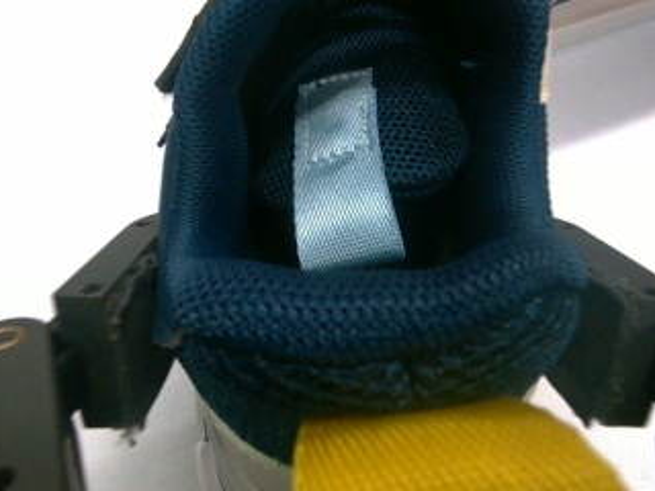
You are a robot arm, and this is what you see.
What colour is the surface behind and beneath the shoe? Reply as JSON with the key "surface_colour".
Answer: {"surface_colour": "white"}
Would you say the spot at <271, 344> or the spot at <101, 125> is farther from the camera?
Answer: the spot at <101, 125>
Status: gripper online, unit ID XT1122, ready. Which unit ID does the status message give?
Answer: Unit ID XT1122
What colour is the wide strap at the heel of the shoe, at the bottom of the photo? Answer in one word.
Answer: Yellow
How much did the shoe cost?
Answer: The photo doesn't show what the shoe cost, so I can't tell.
